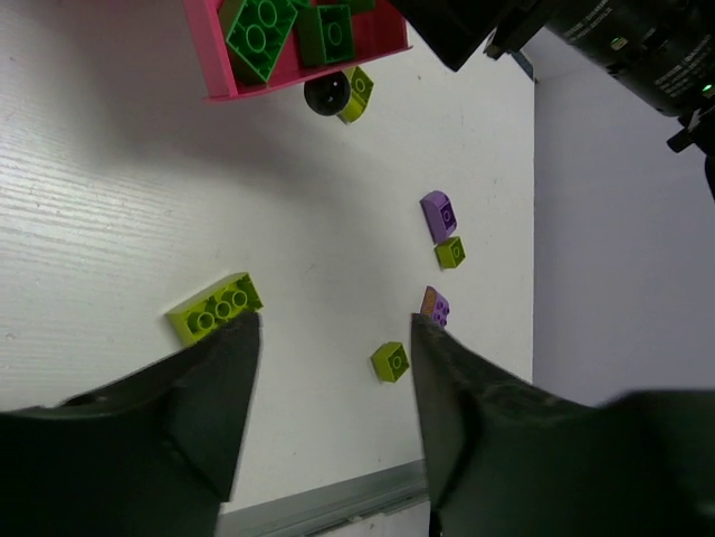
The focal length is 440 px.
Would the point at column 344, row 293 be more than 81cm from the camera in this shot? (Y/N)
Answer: N
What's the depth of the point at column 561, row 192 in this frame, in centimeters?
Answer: 86.2cm
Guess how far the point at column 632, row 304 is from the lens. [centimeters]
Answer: 75.4cm
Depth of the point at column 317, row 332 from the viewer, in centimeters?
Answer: 42.2cm
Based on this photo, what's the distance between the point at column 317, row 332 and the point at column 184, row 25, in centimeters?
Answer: 28.0cm
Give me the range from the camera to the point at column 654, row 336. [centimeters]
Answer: 72.9cm
